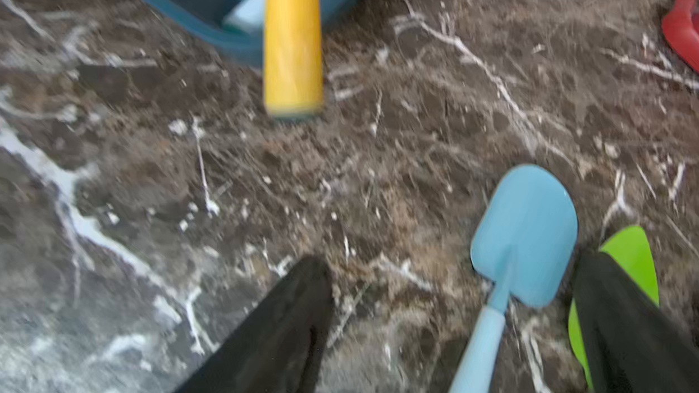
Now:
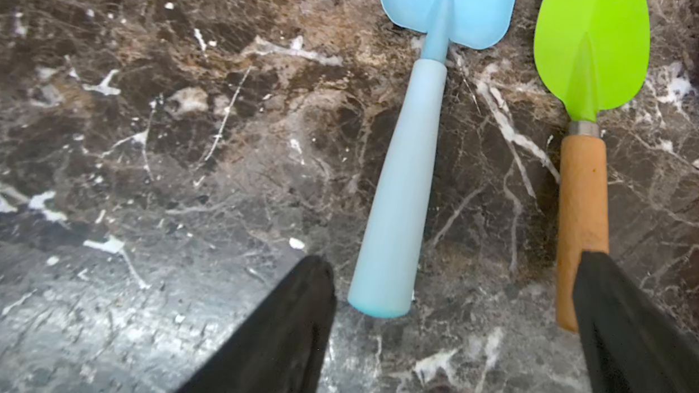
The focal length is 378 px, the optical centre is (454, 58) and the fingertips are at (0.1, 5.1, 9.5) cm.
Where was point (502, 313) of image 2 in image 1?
out of view
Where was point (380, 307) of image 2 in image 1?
out of view
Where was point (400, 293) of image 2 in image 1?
out of view
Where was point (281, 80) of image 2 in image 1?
[389, 292]
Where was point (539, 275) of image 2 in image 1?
out of view
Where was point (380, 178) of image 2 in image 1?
out of view
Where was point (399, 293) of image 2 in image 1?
out of view
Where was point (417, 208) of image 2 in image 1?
out of view
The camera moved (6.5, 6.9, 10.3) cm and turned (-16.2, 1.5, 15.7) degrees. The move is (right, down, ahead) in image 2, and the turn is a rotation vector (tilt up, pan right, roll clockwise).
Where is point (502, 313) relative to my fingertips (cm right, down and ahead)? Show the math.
In image 1: out of view, so can't triangulate
Depth by eye ≈ 18.4 cm
Right of the camera ≈ 2.3 cm
Down from the camera ≈ 11.6 cm
From the fingertips = (right, down, depth) − fingertips = (2.3, 11.6, 18.4) − (0.1, 5.1, 9.5) = (2.2, 6.5, 8.9) cm
Between the fingers? no
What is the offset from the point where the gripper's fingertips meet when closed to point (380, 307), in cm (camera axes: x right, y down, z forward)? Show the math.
In image 1: out of view, so can't triangulate
Depth by eye ≈ 14.6 cm
Right of the camera ≈ -2.9 cm
Down from the camera ≈ 9.0 cm
From the fingertips = (right, down, depth) − fingertips = (-2.9, 9.0, 14.6) − (0.1, 5.1, 9.5) = (-3.0, 3.9, 5.1) cm
Between the fingers? no
